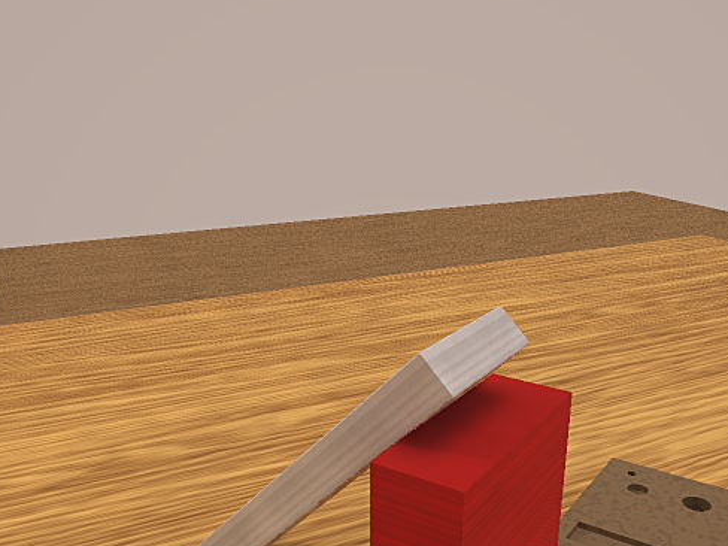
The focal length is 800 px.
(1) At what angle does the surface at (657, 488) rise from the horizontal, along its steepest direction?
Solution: 0°
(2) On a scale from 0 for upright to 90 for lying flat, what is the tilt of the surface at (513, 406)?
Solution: 90°
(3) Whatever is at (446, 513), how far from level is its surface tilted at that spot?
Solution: 90°
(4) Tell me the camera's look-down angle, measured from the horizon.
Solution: 15°
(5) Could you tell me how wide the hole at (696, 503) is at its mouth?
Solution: 14 mm
